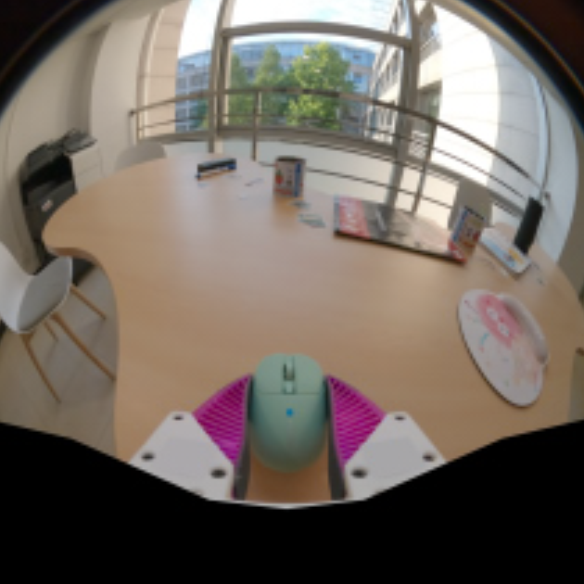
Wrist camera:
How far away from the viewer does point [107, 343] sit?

1.011 m

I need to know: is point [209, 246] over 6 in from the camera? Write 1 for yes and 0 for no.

1

